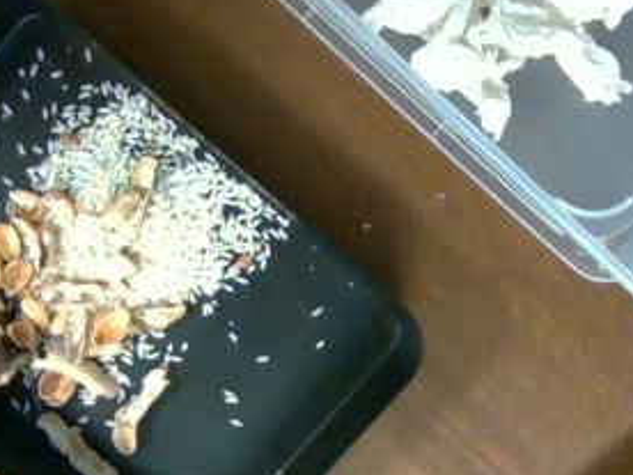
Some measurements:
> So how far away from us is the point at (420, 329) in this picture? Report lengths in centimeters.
34.8
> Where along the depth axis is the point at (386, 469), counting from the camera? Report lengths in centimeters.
38.0
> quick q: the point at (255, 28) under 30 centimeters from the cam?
no
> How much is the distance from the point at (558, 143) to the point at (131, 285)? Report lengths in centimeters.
22.2
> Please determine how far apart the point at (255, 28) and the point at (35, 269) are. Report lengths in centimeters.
16.3
